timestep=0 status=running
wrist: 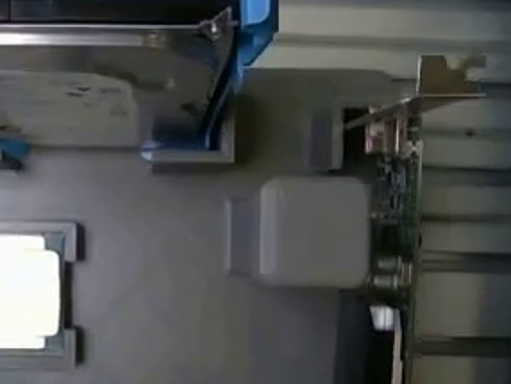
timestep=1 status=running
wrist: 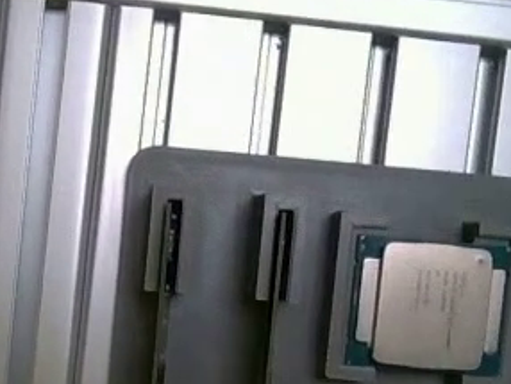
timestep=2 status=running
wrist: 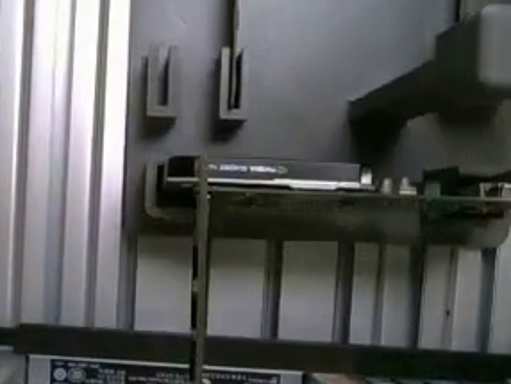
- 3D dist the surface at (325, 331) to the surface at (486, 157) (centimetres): 13
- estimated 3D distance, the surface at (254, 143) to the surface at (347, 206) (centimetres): 6
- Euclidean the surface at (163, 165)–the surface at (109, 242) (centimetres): 6
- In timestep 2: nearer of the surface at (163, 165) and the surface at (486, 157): surface at (163, 165)
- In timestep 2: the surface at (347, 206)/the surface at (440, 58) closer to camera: surface at (440, 58)
